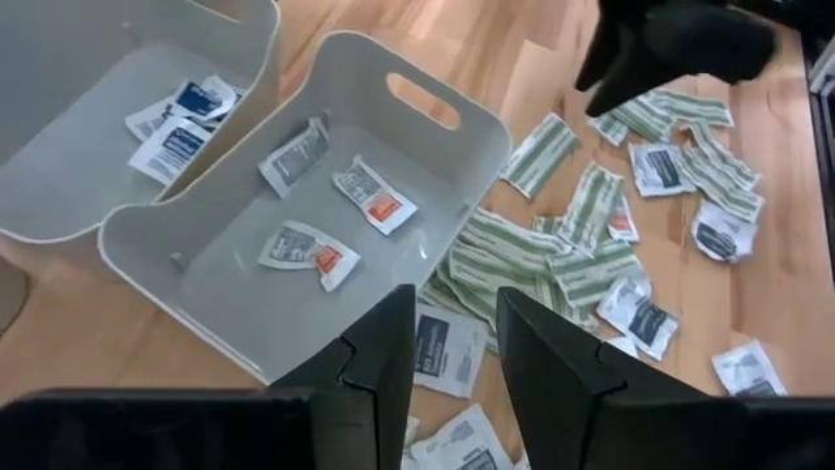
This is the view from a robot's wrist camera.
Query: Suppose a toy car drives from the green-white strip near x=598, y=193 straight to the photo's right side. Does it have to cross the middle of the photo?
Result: no
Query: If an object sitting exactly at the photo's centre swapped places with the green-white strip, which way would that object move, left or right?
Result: right
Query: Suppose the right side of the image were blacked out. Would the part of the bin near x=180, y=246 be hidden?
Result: no
